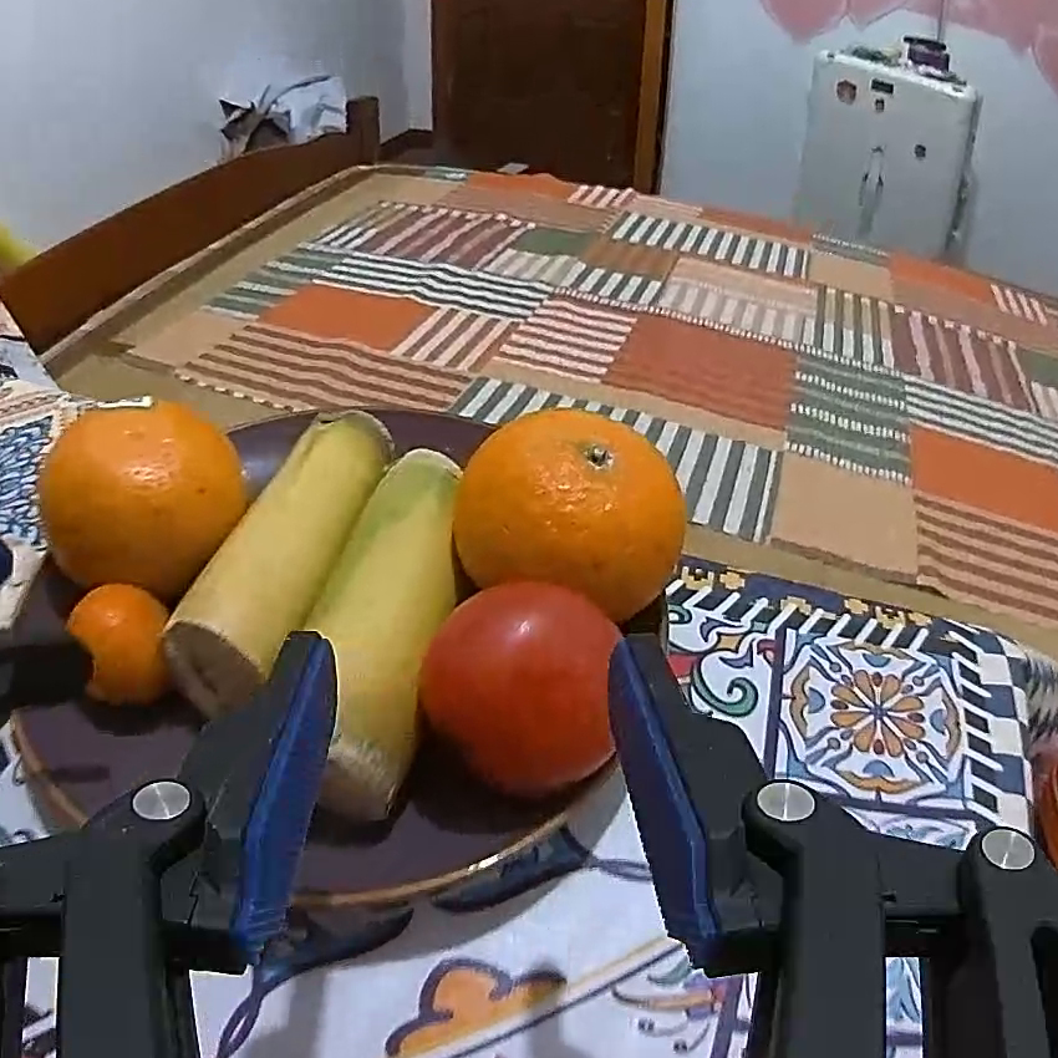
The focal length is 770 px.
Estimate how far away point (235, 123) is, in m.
1.782
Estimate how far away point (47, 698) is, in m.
0.150
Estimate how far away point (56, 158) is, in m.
1.346
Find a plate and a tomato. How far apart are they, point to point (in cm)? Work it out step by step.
Plate: at (440, 840), depth ≈ 15.9 cm
Tomato: at (523, 687), depth ≈ 15.4 cm
Gap across the image ≈ 4.2 cm
Depth gap = 15.9 - 15.4 = 0.5 cm
Straight-line distance = sqrt(gap across the image^2 + depth gap^2) = sqrt(4.2^2 + 0.5^2) = 4.2 cm
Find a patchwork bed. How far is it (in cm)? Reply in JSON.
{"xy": [738, 355], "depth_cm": 76.5}
